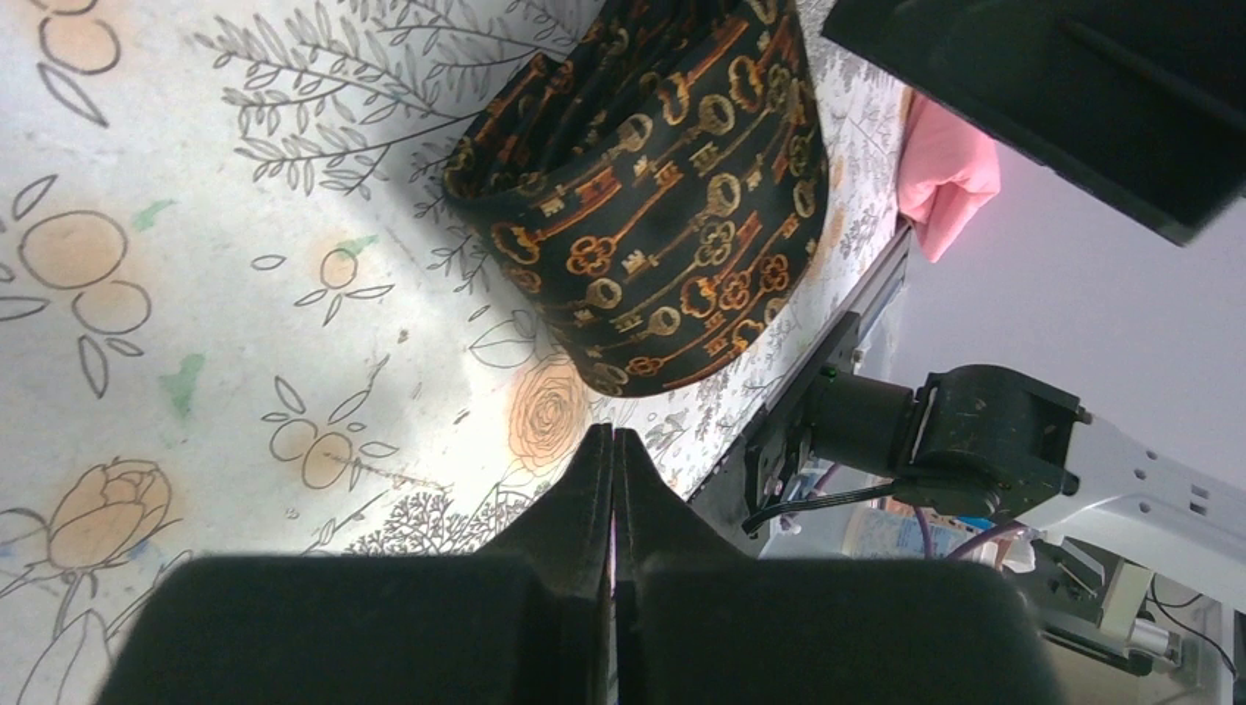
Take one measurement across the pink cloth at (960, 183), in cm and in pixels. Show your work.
Physical size ≈ 8.5 cm
Opposite edges: (899, 172), (998, 191)
Apparent size = √((998 - 899)² + (191 - 172)²) = 101 px
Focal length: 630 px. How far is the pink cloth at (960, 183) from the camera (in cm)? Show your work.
Distance = focal length × physical size / apparent size = 630 × 8.5 / 101 = 53.0 cm
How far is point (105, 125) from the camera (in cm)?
9.3
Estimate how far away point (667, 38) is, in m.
0.159
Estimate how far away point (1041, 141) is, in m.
0.141
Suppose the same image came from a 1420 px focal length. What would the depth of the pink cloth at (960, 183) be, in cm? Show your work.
Distance = focal length × physical size / apparent size = 1420 × 8.5 / 101 = 119.5 cm
